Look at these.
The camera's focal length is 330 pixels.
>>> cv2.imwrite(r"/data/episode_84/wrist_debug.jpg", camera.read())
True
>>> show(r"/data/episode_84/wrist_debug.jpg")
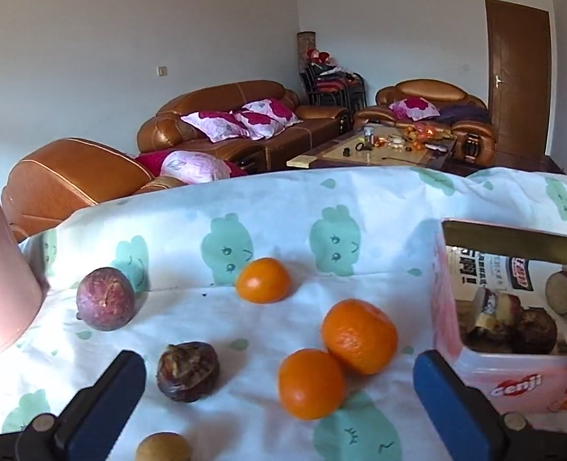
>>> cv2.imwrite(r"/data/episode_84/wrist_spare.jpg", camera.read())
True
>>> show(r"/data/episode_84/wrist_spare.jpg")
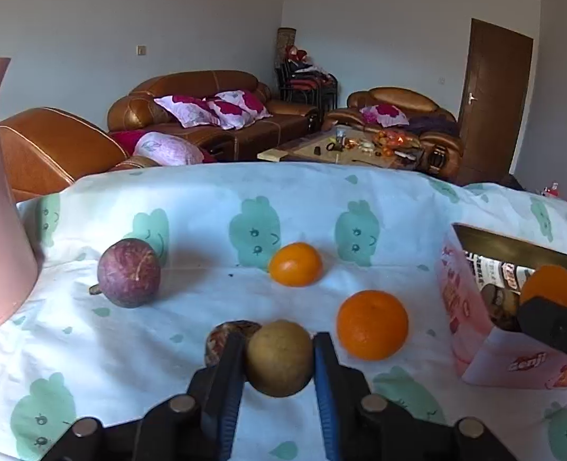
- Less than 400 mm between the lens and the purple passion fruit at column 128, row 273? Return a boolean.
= True
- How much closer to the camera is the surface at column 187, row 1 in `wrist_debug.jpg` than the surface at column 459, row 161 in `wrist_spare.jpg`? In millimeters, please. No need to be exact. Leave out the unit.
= 569
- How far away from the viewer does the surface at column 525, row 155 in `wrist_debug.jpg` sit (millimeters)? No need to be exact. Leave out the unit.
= 3366
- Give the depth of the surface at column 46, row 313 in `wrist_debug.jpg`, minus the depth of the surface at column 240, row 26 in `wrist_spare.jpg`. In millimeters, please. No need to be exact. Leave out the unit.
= -3073
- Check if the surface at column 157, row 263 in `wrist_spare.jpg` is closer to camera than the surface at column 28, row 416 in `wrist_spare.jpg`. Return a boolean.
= False
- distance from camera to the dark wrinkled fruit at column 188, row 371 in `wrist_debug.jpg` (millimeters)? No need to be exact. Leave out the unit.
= 164
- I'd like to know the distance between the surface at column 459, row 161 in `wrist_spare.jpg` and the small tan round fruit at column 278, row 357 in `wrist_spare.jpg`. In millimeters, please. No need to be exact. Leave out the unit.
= 3553
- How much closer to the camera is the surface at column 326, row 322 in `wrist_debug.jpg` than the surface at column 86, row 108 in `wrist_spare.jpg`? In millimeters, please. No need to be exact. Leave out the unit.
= 1823
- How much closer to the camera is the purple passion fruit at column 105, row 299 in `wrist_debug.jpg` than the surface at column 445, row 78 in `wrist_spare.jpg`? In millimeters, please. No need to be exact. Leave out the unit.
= 3339
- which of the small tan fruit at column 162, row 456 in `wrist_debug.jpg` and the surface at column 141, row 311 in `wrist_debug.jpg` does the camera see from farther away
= surface at column 141, row 311 in `wrist_debug.jpg`
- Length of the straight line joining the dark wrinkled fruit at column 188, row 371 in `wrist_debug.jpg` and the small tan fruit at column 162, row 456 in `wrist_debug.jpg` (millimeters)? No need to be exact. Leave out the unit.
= 54
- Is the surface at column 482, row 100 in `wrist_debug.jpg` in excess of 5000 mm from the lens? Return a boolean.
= False
